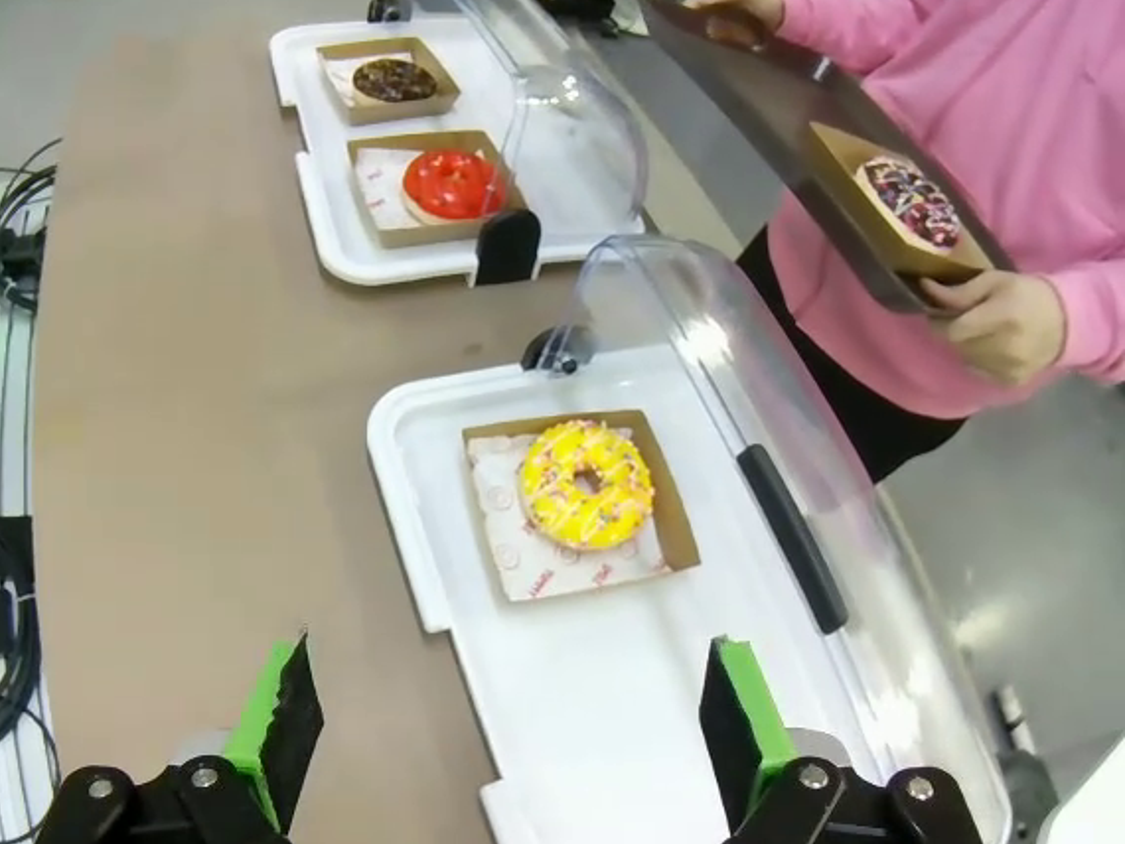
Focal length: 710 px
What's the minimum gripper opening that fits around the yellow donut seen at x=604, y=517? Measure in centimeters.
9.3

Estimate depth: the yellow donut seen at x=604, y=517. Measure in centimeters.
47.5

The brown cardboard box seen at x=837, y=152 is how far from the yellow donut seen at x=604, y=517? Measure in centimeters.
32.0

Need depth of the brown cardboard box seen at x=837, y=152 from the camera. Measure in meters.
0.448

